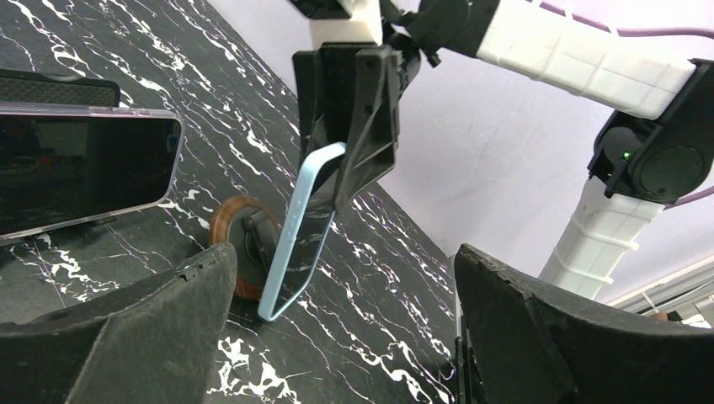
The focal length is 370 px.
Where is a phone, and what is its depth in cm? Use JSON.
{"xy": [311, 209], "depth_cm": 26.6}
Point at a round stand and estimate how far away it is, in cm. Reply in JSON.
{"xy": [226, 229], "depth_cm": 31.6}
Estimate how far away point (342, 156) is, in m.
0.277
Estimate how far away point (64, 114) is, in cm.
19.3
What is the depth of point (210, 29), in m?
0.599
